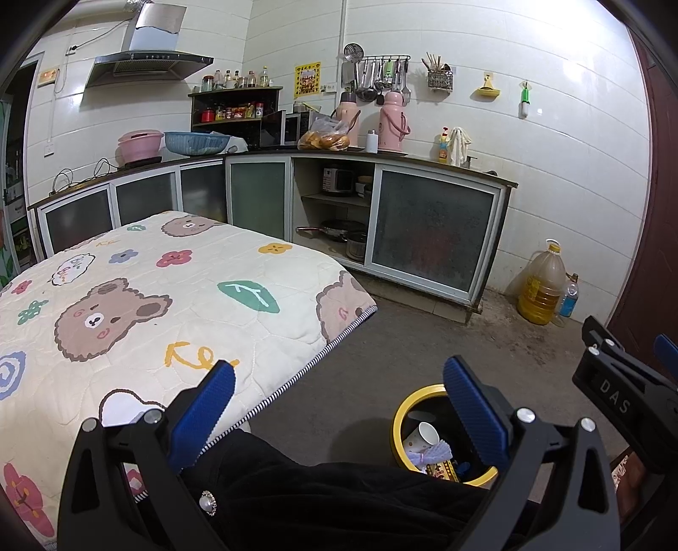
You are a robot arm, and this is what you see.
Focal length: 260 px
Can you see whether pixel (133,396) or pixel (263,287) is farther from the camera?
pixel (263,287)
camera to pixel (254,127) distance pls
approximately 77.0 in
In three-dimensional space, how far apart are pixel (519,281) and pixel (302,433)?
approximately 63.9 in
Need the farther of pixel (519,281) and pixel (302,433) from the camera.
pixel (519,281)
